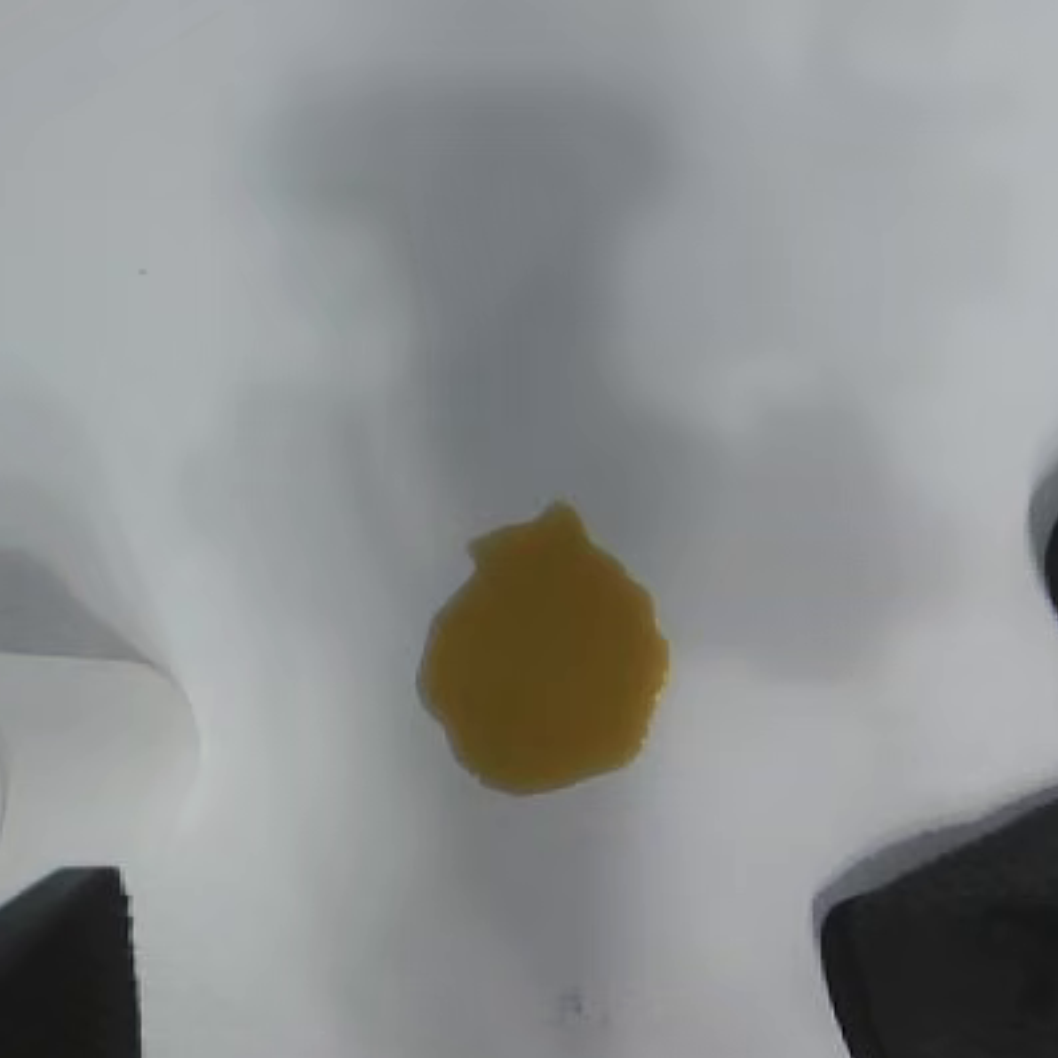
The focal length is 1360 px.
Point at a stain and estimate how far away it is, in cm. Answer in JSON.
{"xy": [550, 654], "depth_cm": 32.9}
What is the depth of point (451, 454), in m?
0.342
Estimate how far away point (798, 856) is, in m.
0.306
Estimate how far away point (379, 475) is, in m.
0.350
